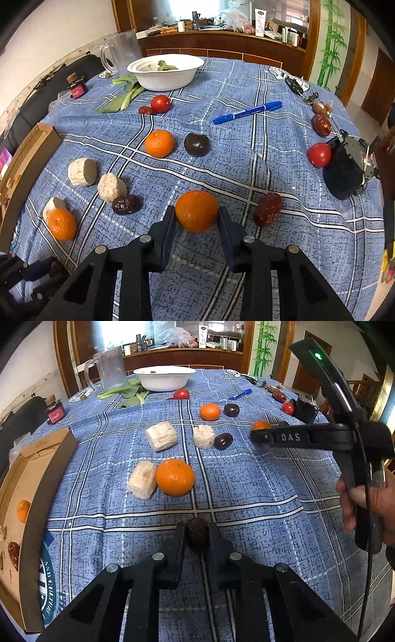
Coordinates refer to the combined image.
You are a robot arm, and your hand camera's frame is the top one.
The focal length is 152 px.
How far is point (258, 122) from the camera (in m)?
0.192
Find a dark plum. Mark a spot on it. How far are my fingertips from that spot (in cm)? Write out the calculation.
Where the fingertips would meet: pixel (196, 211), depth ≈ 12.9 cm
Dark plum: pixel (197, 144), depth ≈ 15.4 cm
Ahead = object depth - fingertip depth = 15.4 - 12.9 = 2.5 cm
Right of the fingertips ≈ 0.1 cm
Down from the fingertips ≈ -6.3 cm
Distance = √(ahead² + right² + down²) = √(2.5² + 0.1² + (-6.3)²) = 6.8 cm
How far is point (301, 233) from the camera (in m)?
0.104
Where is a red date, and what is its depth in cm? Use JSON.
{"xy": [268, 209], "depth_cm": 10.8}
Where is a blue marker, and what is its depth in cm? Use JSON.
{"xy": [247, 112], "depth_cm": 20.0}
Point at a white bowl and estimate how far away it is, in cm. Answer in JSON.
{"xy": [163, 74], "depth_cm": 21.0}
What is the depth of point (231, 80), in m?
0.272
